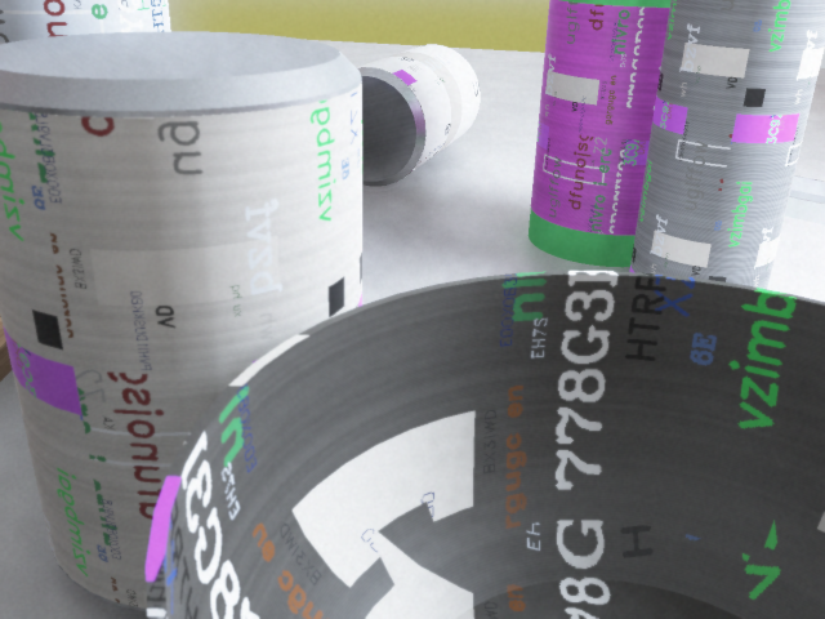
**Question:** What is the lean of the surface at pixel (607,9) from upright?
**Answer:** 1°

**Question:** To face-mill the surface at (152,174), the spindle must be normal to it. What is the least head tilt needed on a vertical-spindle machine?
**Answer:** 90°

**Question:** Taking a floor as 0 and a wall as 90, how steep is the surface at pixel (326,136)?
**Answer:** 90°

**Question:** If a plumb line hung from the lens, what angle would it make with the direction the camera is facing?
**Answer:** 65°

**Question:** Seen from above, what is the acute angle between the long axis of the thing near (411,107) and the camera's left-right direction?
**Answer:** 70°

